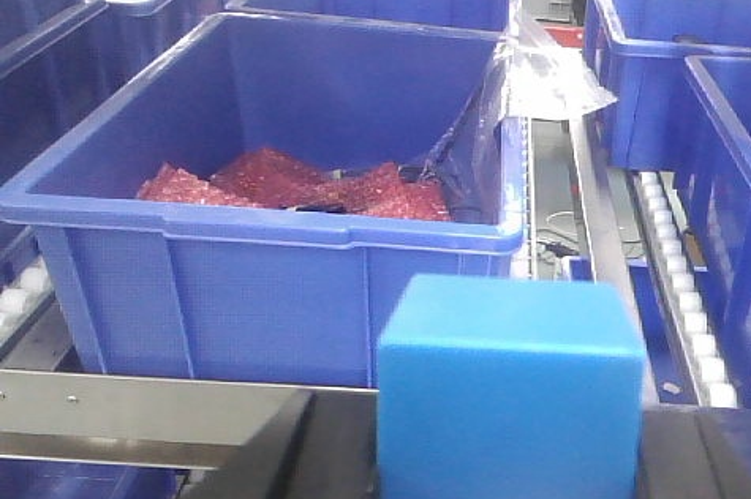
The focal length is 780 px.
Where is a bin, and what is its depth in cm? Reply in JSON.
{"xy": [169, 289], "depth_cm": 55.2}
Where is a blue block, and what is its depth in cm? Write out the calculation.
Position in the image: (511, 379)
Edges: (381, 424), (638, 433)
Apparent span = √((638 - 381)² + (433 - 424)²) = 257 px
Actual span ≈ 3.3 cm
Distance from the camera = focal length × actual span / apparent span = 780 × 3.3 / 257 = 10.0 cm
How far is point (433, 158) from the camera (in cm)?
86.1
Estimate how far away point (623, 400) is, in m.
0.097
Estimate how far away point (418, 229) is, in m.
0.517
